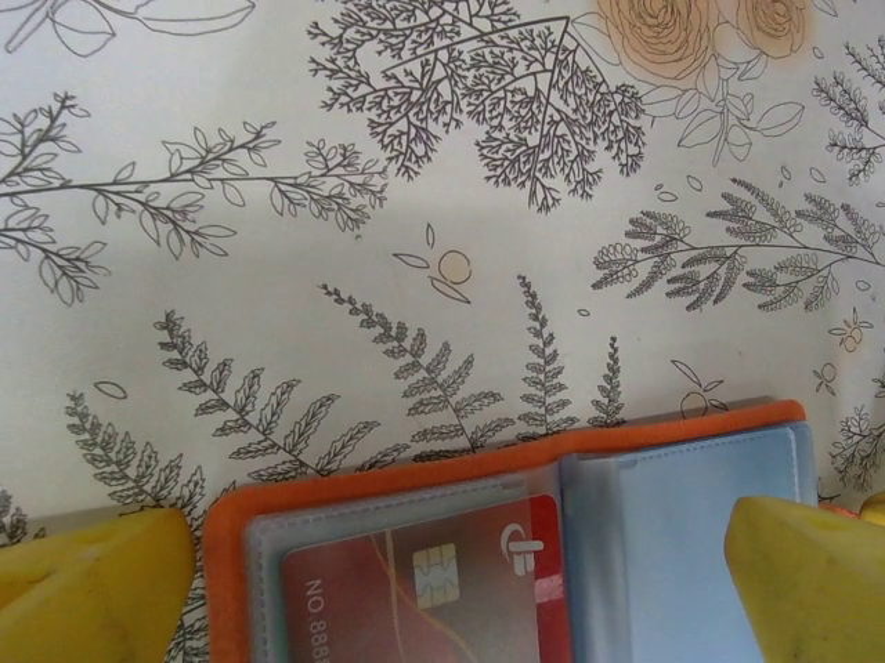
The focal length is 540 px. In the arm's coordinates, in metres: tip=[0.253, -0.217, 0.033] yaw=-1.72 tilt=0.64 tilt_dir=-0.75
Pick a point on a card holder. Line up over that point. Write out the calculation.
Card holder: pixel (484, 471)
Spot straight below the gripper: (445, 520)
Gap right in the image ≈ 0.011 m
Gap up in the image ≈ 0.007 m
Image right, in the arm's axes = (cos(yaw), sin(yaw)) = (cos(-1.72), sin(-1.72)) = (-0.149, -0.989)
Image up, in the arm's axes = (-sin(yaw), cos(yaw)) = (0.989, -0.149)
Move = gap right · image right + gap up · image up = 0.011 · (-0.149, -0.989) + 0.007 · (0.989, -0.149) = (0.005, -0.012) m
Goal = tip + move = (0.253, -0.217) + (0.005, -0.012) = (0.258, -0.229) m
Length of the move = √(0.005² + (-0.012)²) = 0.013 m
Lined up before the move (within 0.02 m)? 0.013 < 0.02, so yes
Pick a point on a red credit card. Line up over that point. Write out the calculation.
Red credit card: pixel (416, 596)
Spot straight below the gripper: (445, 520)
Gap right in the image ≈ -0.006 m
Gap up in the image ≈ -0.013 m
Image right, in the arm's axes = (cos(yaw), sin(yaw)) = (cos(-1.72), sin(-1.72)) = (-0.149, -0.989)
Image up, in the arm's axes = (-sin(yaw), cos(yaw)) = (0.989, -0.149)
Move = gap right · image right + gap up · image up = -0.006 · (-0.149, -0.989) + (-0.013) · (0.989, -0.149) = (-0.012, 0.008) m
Goal = tip + move = (0.253, -0.217) + (-0.012, 0.008) = (0.241, -0.209) m
Length of the move = √((-0.012)² + 0.008²) = 0.014 m
Lined up before the move (within 0.02 m)? 0.014 < 0.02, so yes
